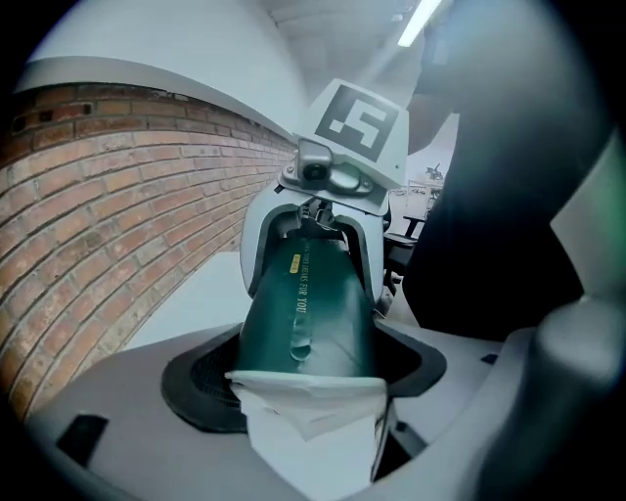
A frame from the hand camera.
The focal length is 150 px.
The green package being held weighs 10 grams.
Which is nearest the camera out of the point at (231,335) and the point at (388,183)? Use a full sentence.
Looking at the point at (231,335) and the point at (388,183), the camera sits closer to the point at (231,335).
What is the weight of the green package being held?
10 grams
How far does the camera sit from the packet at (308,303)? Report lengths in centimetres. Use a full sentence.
The camera is separated from the packet at (308,303) by 9.0 centimeters.
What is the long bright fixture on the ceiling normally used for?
Lighting the room
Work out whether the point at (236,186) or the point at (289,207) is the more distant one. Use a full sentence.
From the camera's viewpoint, the farther of the point at (236,186) and the point at (289,207) is the point at (236,186).
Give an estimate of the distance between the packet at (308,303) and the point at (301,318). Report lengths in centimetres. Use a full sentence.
Measured in 3D, the distance from the packet at (308,303) to the point at (301,318) is 1.2 centimeters.
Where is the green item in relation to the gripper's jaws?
The green item is held between the gripper's jaws.
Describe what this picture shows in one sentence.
A wide-angle view shows a pale gripper holding a dark green package with a white end, with a brick wall on the left and a dark-clothed figure on the right.
